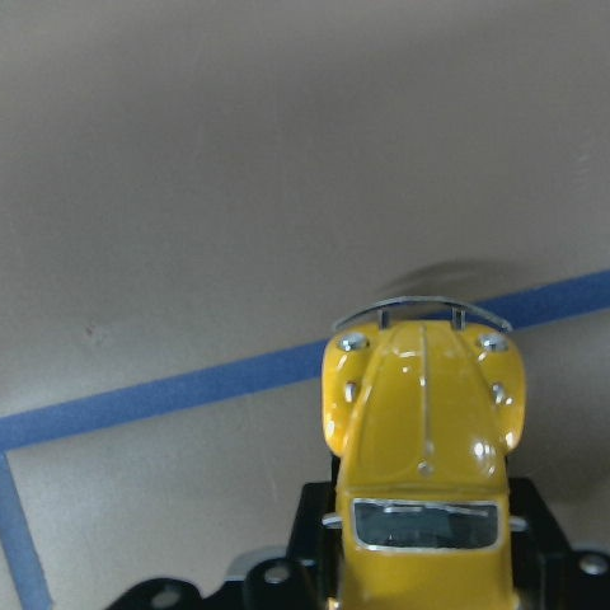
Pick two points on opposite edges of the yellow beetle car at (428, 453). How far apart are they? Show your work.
Physical span ~ 4.0 cm
Edges: (333, 453), (507, 453)
Span in pixels = 507 - 333 = 174 px
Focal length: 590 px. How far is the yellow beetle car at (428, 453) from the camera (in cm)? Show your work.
Depth = focal length * physical span / span in pixels = 590 * 4.0 / 174 = 13.6 cm
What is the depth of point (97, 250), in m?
0.17
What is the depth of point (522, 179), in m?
0.16
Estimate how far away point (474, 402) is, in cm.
13.0
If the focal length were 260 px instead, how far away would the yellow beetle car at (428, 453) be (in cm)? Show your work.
Depth = focal length * physical span / span in pixels = 260 * 4.0 / 174 = 6.0 cm
